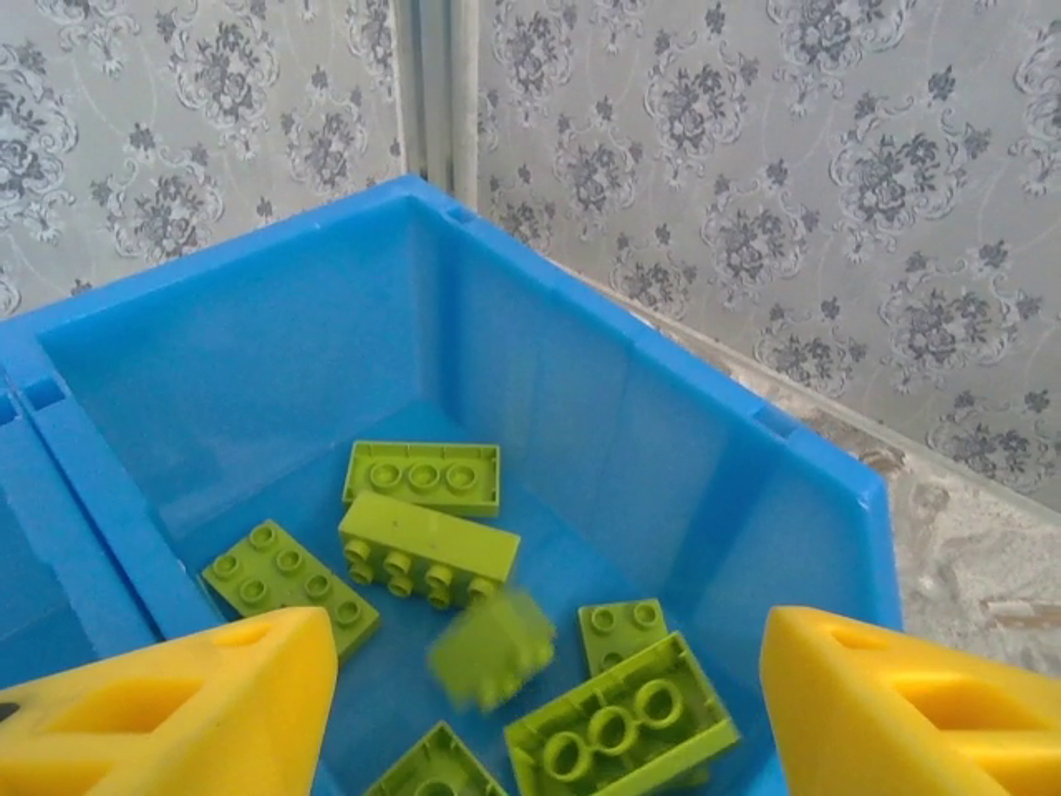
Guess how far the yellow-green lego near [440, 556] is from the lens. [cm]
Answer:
23.0 cm
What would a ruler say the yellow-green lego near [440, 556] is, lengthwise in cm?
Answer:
6.3 cm
